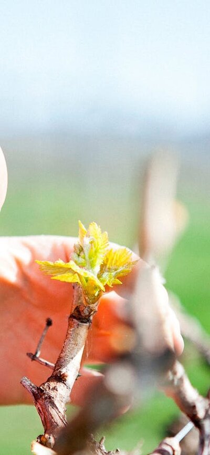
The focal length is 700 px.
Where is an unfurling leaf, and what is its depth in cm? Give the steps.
Pixel: (92, 263)
Edge pixels: (43, 271), (130, 256)
Size in the image = √((130 − 43)² + (271 − 256)²) = 88 px
Actual size ≈ 4.4 cm
Distance = focal length × actual size ÷ size in the image = 700 × 4.4 ÷ 88 = 35.0 cm
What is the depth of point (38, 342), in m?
0.43
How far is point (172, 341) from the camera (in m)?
0.38
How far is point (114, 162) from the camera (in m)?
0.45
